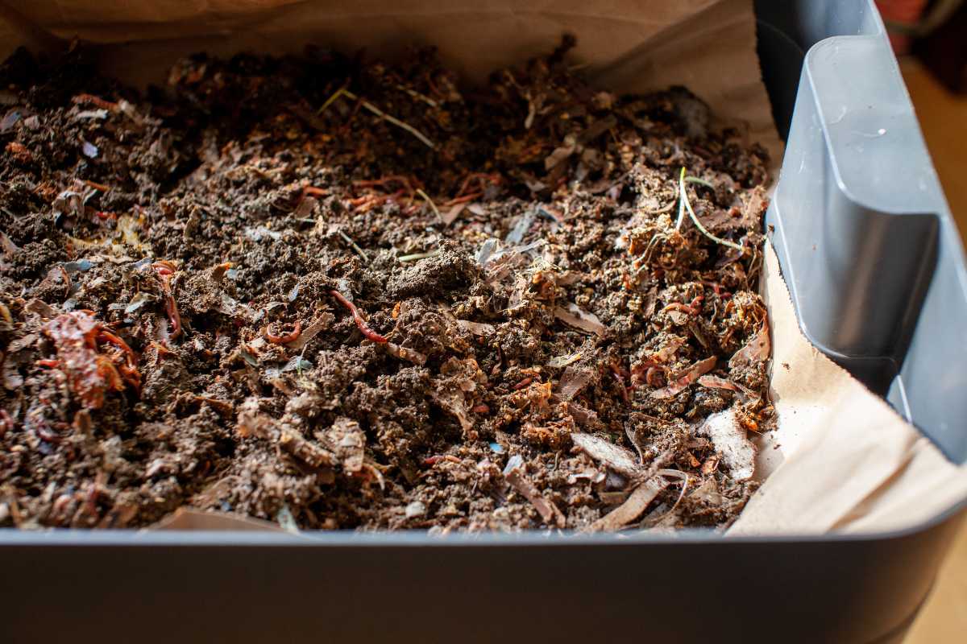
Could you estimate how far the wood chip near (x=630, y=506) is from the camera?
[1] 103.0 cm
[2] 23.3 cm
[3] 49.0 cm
[3]
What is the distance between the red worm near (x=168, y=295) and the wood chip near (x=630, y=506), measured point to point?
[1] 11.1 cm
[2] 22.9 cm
[2]
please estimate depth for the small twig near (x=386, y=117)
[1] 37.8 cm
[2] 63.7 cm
[2]
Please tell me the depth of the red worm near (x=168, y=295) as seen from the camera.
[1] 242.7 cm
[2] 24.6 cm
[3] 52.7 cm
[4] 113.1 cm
[3]
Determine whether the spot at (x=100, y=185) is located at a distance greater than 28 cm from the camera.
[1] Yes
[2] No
[1]
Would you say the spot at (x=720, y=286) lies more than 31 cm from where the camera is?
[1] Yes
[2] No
[1]
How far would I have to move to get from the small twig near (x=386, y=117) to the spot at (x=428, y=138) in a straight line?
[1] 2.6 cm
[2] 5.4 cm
[1]
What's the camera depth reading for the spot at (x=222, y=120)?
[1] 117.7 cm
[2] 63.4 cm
[2]
